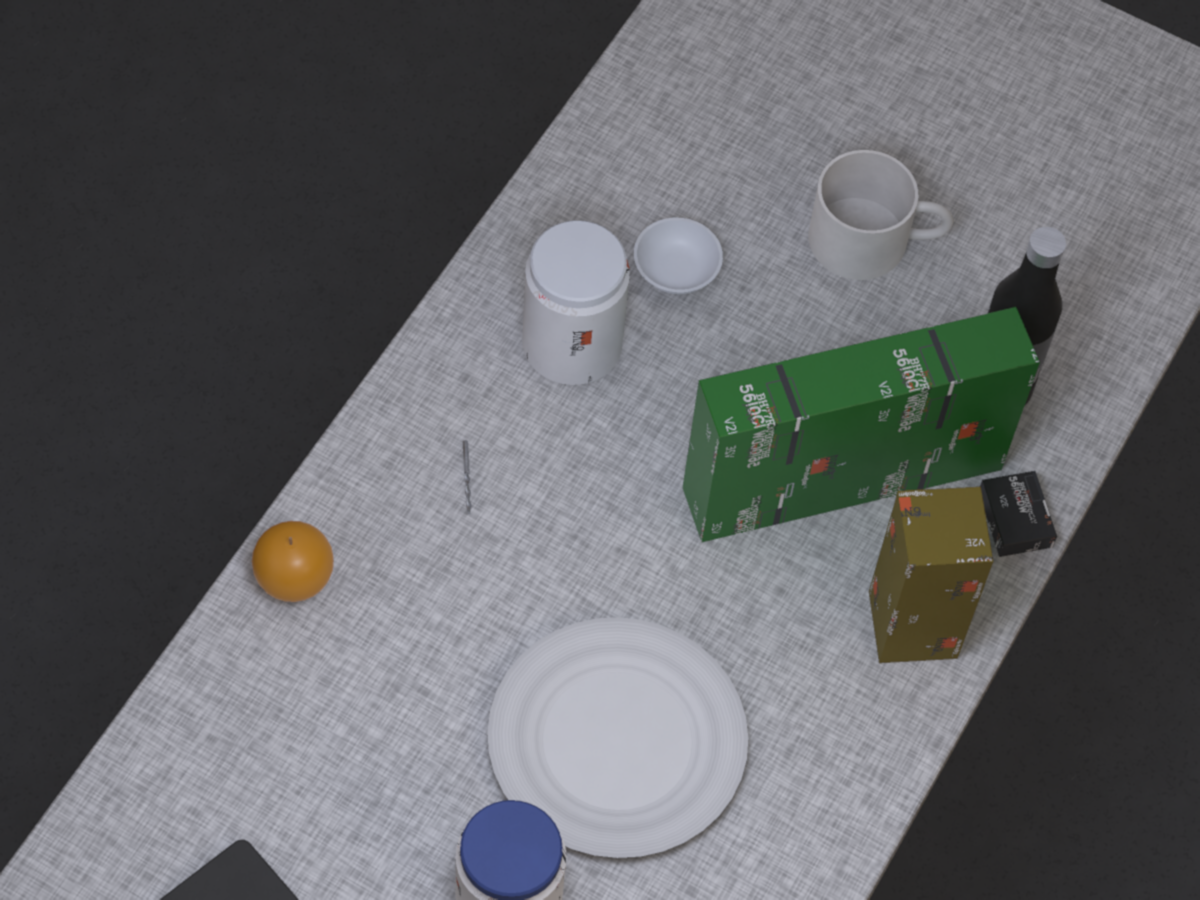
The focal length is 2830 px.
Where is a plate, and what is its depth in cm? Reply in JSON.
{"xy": [619, 735], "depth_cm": 235.7}
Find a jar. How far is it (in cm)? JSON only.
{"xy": [510, 855], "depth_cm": 219.3}
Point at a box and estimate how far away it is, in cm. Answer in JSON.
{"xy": [930, 574], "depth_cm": 226.3}
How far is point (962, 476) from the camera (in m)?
2.49
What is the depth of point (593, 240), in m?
2.43
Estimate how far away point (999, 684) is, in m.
3.16
